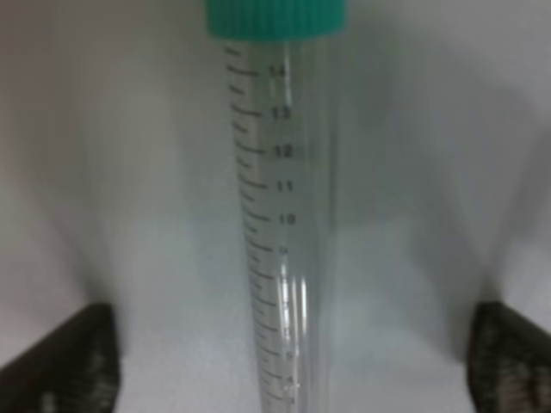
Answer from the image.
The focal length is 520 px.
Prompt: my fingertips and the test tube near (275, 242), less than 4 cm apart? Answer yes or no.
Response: Yes

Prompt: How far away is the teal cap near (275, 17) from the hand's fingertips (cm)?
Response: 7.3 cm

